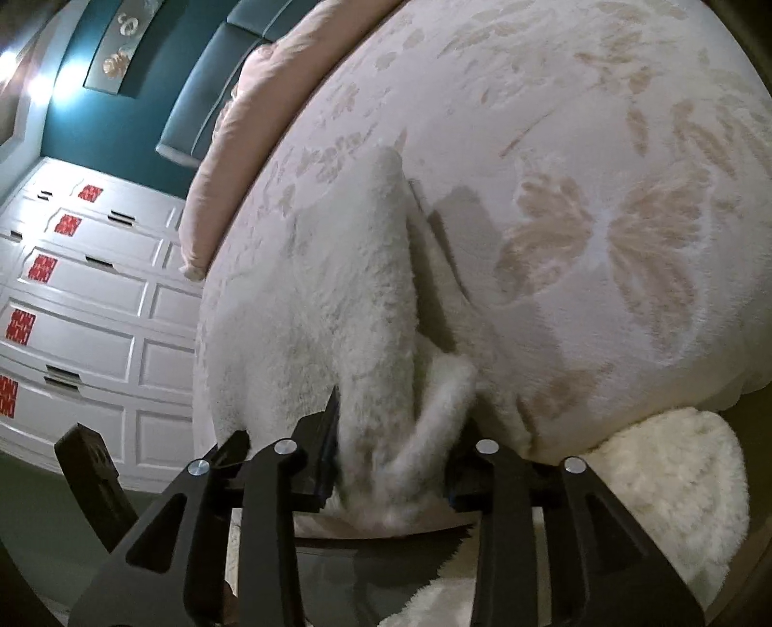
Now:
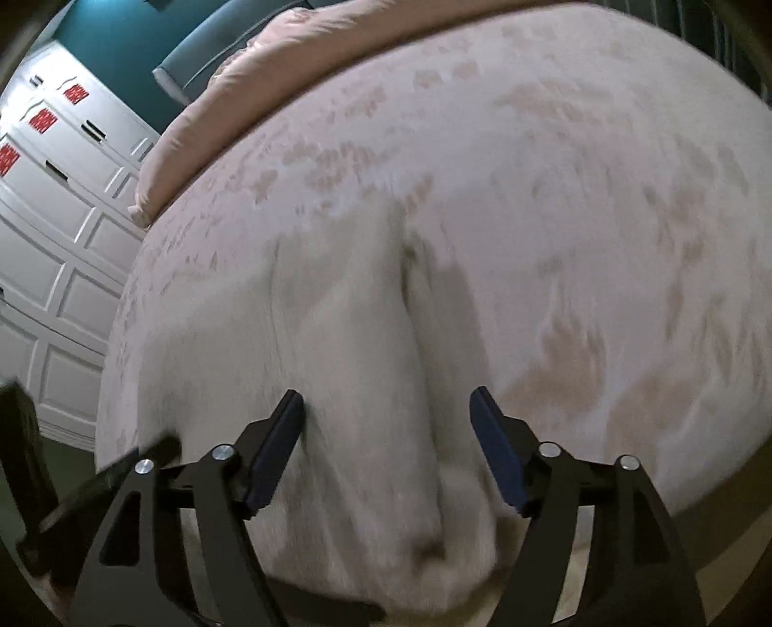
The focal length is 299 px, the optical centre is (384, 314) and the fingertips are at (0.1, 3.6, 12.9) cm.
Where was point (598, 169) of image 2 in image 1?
[533, 59]
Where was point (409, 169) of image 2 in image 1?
[388, 132]
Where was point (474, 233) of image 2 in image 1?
[444, 151]
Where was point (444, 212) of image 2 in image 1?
[419, 149]
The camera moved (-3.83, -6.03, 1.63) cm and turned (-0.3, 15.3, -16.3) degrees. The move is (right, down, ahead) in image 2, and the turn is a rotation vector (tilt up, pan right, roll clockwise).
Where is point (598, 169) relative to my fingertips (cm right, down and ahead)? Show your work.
Match in image 1: (533, 59)
Lens distortion: too large to triangulate
Depth by eye ≈ 17.4 cm
Right of the camera ≈ 17.3 cm
Down from the camera ≈ -11.8 cm
From the fingertips = (right, down, depth) - fingertips = (17.3, -11.8, 17.4) - (0.1, 3.6, 12.9) = (17.2, -15.4, 4.5) cm
Would the fingertips close on that exact spot? no
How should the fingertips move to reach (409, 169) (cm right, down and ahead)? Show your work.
Match in image 1: (388, 132)
Lens distortion: too large to triangulate
Depth by eye ≈ 26.3 cm
Right of the camera ≈ 2.4 cm
Down from the camera ≈ -14.1 cm
From the fingertips = (right, down, depth) - fingertips = (2.4, -14.1, 26.3) - (0.1, 3.6, 12.9) = (2.3, -17.7, 13.4) cm
Would the fingertips close on that exact spot? no
